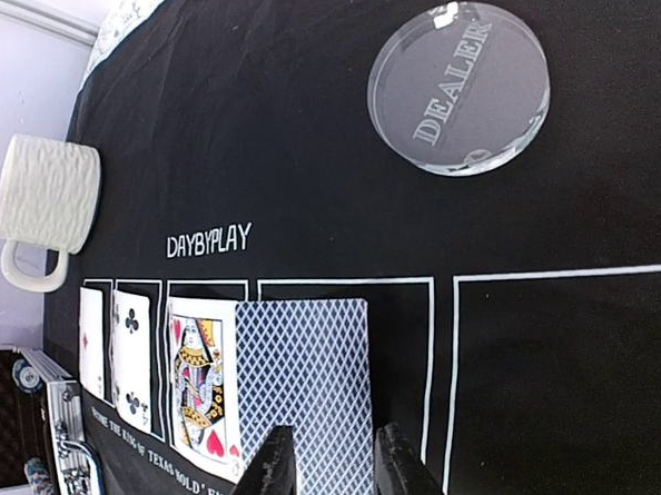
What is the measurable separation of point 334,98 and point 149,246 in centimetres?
14.3

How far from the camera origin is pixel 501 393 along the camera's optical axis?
0.306 ft

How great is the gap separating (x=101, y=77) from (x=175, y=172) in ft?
0.85

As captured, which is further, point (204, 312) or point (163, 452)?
point (163, 452)

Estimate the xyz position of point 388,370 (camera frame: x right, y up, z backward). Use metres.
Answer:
(0.018, -0.039, -0.114)

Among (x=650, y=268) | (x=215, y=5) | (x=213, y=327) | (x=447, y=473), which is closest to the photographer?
(x=650, y=268)

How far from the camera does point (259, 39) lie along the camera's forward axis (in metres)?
0.17

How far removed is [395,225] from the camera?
0.391 feet

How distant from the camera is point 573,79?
3.49 inches

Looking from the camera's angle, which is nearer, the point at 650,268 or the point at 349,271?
the point at 650,268

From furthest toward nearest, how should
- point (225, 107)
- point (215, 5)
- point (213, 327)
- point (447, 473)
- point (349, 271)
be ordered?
point (215, 5) > point (225, 107) > point (213, 327) > point (349, 271) > point (447, 473)

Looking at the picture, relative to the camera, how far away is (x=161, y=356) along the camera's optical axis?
0.19 metres

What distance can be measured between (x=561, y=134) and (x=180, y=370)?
7.29 inches

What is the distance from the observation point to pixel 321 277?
13.4 centimetres

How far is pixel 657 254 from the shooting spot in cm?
7.3

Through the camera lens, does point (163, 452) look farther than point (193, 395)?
Yes

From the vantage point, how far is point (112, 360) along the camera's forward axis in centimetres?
23.3

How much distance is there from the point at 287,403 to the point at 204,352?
2.06 inches

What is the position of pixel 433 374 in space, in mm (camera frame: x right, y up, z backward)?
(31, -38, -106)

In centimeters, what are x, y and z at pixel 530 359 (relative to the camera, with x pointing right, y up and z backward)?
(5.4, -3.1, -9.0)

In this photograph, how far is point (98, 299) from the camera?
0.821 ft

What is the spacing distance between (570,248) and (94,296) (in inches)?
11.91

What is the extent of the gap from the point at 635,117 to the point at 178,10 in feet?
1.00
